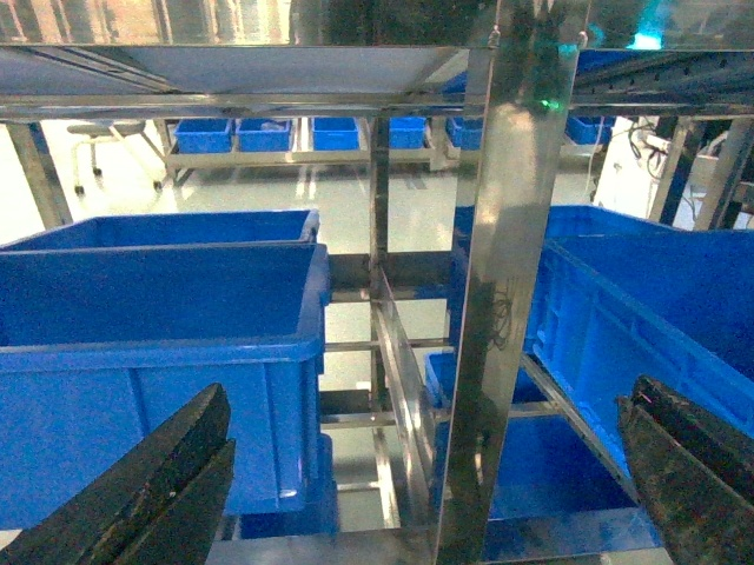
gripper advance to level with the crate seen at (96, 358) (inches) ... 7.7
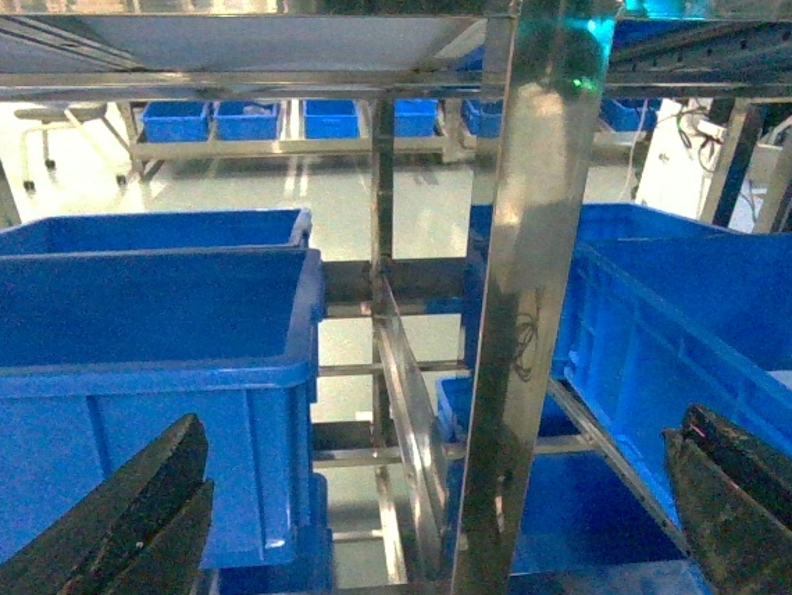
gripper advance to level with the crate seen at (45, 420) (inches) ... 7.8
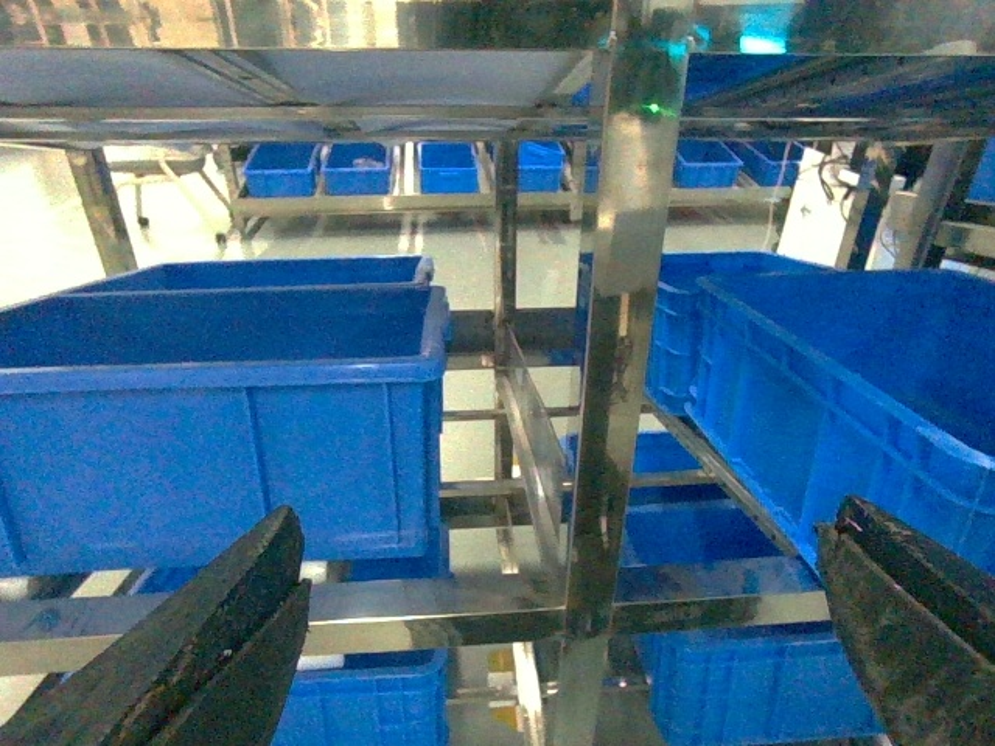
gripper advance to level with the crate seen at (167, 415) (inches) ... 12.0
